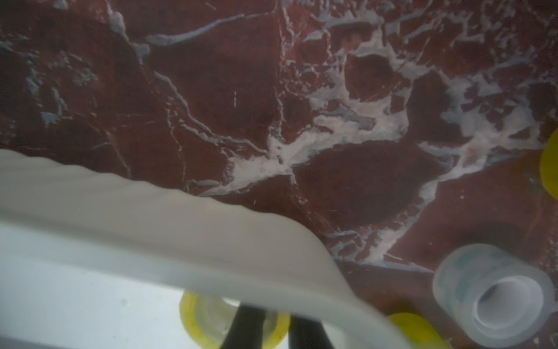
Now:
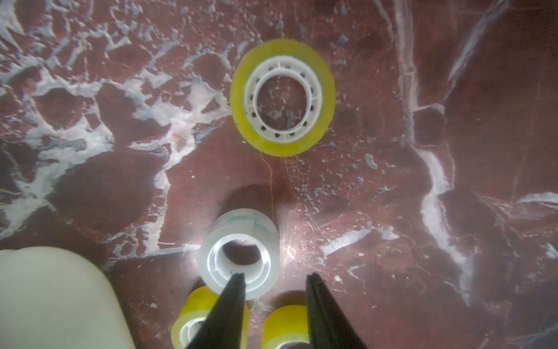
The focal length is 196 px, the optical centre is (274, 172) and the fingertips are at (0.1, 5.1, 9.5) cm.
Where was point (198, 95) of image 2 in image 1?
[516, 119]
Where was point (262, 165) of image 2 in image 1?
[533, 209]
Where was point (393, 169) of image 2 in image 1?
out of view
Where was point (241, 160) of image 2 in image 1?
[517, 196]
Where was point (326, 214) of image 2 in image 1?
out of view
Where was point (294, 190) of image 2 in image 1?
[548, 242]
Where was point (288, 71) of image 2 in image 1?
out of view
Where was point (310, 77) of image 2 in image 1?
out of view
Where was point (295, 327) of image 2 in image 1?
out of view
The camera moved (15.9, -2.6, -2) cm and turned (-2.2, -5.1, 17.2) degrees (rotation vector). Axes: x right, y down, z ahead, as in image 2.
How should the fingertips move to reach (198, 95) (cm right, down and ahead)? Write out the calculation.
In image 1: (516, 119)
Lens distortion: small
Without the rotation = (516, 119) rotated by (2.2, 5.1, -17.2) degrees = (538, 21)
Shift in x = 538 - 198 = 340 px
Pixels from centre = 538 - 274 = 264 px
Depth = (focal length * move right - pixels from centre * move ahead) / shift = (196 * 15.9 - 264 * (-2)) / 340 = (3116.4 - (-528)) / 340 = 3644.4 / 340 = 10.7 cm
Right of the camera ~ -4.2 cm
Down from the camera ~ -3.9 cm
From the fingertips = (right, down, depth) - fingertips = (-4.2, -3.9, 10.7) - (0.1, 5.1, 9.5) = (-4.3, -9.0, 1.2) cm
Between the fingers? no
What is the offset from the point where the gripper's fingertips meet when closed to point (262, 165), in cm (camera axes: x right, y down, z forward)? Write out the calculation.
In image 1: (533, 209)
Lens distortion: small
Without the rotation = (533, 209) rotated by (2.2, 5.1, -17.2) degrees = (586, 114)
Shift in x = 586 - 262 = 324 px
Pixels from centre = 586 - 274 = 312 px
Depth = (focal length * move right - pixels from centre * move ahead) / shift = (196 * 15.9 - 312 * (-2)) / 324 = (3116.4 - (-624)) / 324 = 3740.4 / 324 = 11.5 cm
Right of the camera = (x - centre x) * depth / focal length = (262 - 274) * 11.5 / 196 = -0.7 cm
Down from the camera = (y - centre y) * depth / focal length = (165 - 172) * 11.5 / 196 = -0.4 cm
From the fingertips = (right, down, depth) - fingertips = (-0.7, -0.4, 11.5) - (0.1, 5.1, 9.5) = (-0.8, -5.5, 2.0) cm
Between the fingers? no
